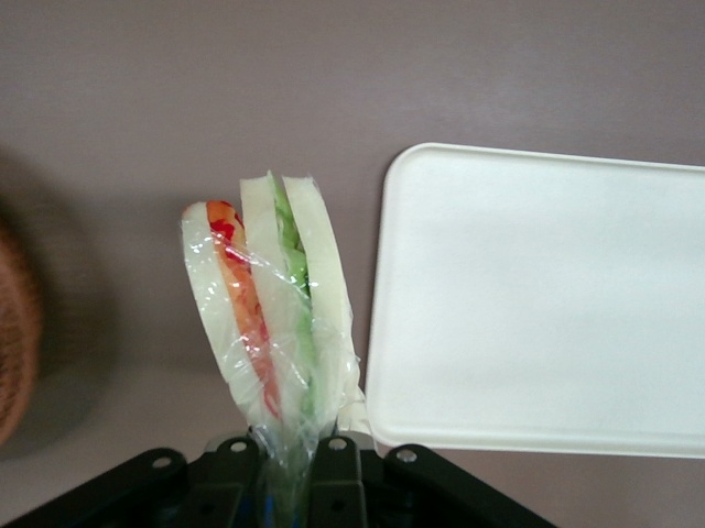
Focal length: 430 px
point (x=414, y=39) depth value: 315 mm
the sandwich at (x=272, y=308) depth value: 132 mm
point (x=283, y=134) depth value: 329 mm
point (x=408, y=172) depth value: 335 mm
